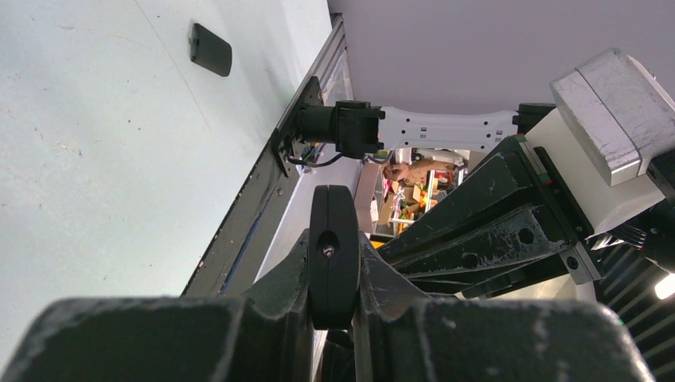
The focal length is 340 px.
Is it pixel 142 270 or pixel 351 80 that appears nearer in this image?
pixel 142 270

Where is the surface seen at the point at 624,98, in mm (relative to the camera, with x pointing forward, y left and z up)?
(118, -99, 32)

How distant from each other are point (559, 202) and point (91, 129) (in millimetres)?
310

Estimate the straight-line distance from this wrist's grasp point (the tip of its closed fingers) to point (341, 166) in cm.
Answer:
71.9

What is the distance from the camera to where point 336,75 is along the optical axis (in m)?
0.744

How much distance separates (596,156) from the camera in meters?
0.128

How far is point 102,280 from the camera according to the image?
274mm

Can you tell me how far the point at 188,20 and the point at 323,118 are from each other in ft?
0.866

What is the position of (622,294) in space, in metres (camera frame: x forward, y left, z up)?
(3.226, -2.690, -0.984)

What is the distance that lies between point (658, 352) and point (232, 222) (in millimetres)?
3859

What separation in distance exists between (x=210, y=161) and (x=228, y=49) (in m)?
0.129

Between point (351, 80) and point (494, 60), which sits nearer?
point (494, 60)

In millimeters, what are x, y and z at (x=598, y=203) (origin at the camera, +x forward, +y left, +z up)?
(150, -115, -5)

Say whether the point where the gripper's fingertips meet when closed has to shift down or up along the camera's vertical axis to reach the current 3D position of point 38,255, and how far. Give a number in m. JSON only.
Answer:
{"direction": "down", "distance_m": 0.024}

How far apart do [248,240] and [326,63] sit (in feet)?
1.318

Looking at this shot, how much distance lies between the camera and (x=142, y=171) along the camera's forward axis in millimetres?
301

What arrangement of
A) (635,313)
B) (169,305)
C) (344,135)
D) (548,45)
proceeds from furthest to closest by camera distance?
(635,313) > (548,45) > (344,135) > (169,305)

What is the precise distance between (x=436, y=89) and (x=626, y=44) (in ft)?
1.175

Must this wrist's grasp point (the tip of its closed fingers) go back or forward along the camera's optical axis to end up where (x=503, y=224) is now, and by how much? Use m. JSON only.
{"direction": "forward", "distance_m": 0.019}

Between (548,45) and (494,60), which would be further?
(494,60)

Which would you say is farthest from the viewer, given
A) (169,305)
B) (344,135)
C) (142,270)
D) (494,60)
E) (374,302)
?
(494,60)

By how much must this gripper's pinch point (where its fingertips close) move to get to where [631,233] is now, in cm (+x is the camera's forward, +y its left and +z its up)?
(3.7, -16.1, -0.4)

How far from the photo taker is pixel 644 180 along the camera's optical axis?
0.132 m

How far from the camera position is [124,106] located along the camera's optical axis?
0.913 ft

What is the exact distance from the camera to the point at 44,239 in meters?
0.232

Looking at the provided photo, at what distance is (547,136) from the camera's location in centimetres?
17.1

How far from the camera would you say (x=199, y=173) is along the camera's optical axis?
14.64 inches
